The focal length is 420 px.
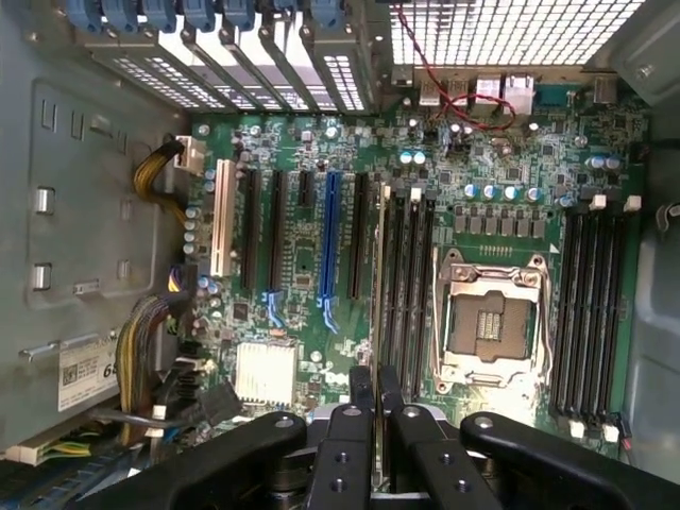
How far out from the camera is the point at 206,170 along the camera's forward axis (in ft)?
1.02

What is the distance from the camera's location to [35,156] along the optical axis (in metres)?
0.20

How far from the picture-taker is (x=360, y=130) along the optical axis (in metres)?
0.30

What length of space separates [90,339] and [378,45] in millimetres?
239

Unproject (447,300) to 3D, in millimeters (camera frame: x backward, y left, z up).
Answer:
(-288, -75, -28)

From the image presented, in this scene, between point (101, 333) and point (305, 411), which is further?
point (305, 411)

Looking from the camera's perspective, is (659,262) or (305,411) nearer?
(659,262)

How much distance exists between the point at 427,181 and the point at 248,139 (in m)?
0.14

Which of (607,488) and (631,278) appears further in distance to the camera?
(631,278)

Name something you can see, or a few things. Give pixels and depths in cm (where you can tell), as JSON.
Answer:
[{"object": "socket", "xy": [482, 320], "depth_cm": 28.8}, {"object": "ram", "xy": [378, 276]}]

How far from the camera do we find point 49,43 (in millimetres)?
202

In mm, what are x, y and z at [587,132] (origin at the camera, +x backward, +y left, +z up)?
(-277, -166, 85)

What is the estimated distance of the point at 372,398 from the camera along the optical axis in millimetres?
123

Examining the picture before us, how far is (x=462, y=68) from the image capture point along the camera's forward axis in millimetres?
255

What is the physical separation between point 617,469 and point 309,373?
0.25 m

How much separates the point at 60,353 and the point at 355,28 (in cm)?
22.6

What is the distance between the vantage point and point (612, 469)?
82 millimetres

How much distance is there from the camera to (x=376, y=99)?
27.9 centimetres
